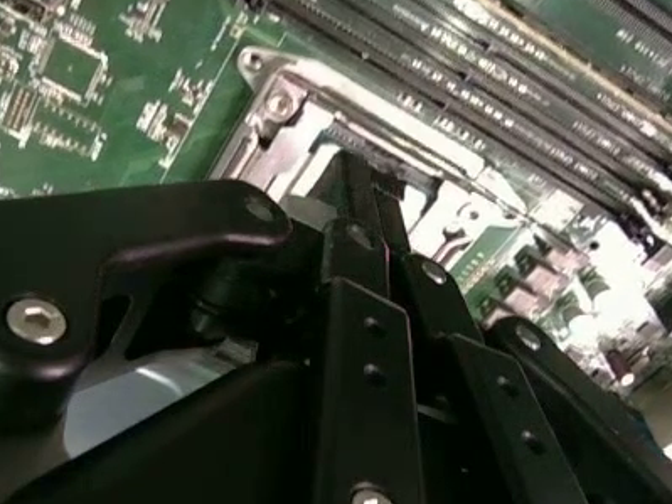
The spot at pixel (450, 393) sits 10 cm from the camera.
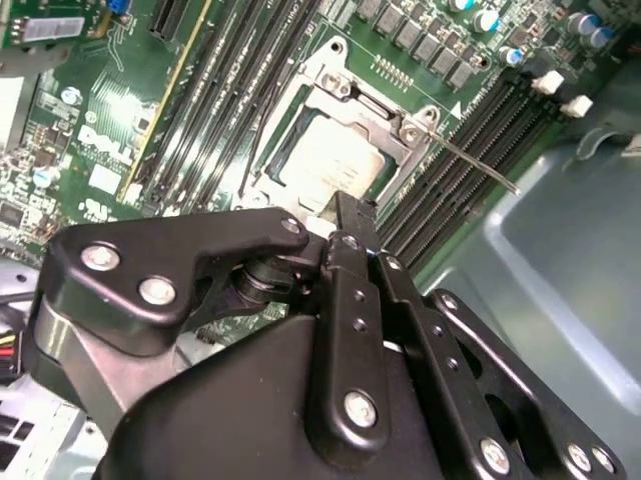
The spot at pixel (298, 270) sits 11 cm from the camera.
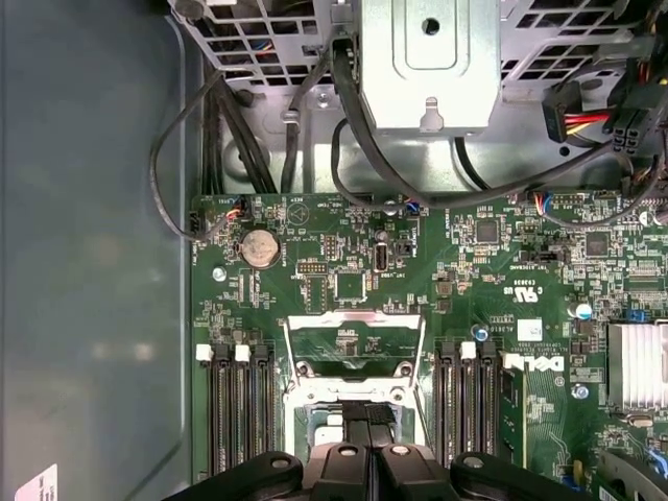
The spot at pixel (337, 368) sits 23 cm from the camera.
